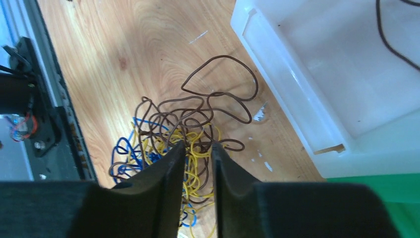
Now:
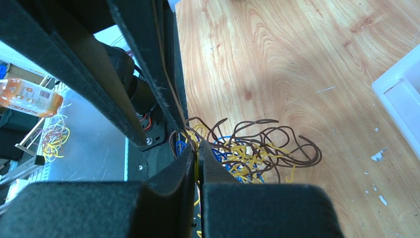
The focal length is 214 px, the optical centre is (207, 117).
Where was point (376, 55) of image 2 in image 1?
out of view
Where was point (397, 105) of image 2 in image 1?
[257, 49]
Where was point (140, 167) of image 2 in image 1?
[43, 176]
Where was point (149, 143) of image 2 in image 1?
[42, 147]
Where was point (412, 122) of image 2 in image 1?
[273, 72]
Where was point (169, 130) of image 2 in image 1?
[58, 126]
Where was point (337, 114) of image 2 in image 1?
[214, 69]
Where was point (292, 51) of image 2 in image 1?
out of view
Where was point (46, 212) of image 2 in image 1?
on the gripper
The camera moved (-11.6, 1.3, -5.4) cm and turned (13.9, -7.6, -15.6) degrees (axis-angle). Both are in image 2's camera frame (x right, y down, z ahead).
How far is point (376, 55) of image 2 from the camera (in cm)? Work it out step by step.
Match in image 1: out of view, so can't triangulate
Estimated depth ≈ 24.7 cm
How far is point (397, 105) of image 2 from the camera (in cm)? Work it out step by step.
Match in image 1: (257, 49)
Lens distortion: small
Without the rotation = (257, 49) rotated by (-13.9, 7.6, 15.6) degrees = (295, 120)
Disparity in x = 295 - 397 = -102 px
Pixels from centre = 295 - 207 = 88 px
Depth = (focal length × move right - pixels from centre × move ahead) / disparity = (214 × (-11.6) - 88 × (-5.4)) / (-102) = (-2482.4 - (-475.2)) / (-102) = -2007.2 / (-102) = 19.7 cm
